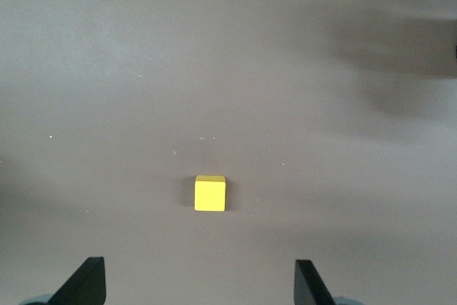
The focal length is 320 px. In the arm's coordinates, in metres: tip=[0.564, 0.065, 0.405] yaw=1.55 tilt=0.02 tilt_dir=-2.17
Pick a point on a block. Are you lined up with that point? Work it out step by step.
Block: pixel (209, 194)
Where the gripper would land: (219, 159)
Offset right in the picture ≈ -0.016 m
Offset up in the picture ≈ -0.051 m
Picture right, in the arm's axes = (cos(yaw), sin(yaw)) = (cos(1.55), sin(1.55)) = (0.021, 1.000)
Picture up, in the arm's axes = (-sin(yaw), cos(yaw)) = (-1.000, 0.021)
Move = offset right · picture right + offset up · picture up = -0.016 · (0.021, 1.000) + (-0.051) · (-1.000, 0.021) = (0.051, -0.017) m
New position = tip + move = (0.564, 0.065) + (0.051, -0.017) = (0.615, 0.048) m
Length of the move = √(0.051² + (-0.017)²) = 0.054 m
Lined up (within 0.02 m)? 0.054 ≥ 0.02, so no
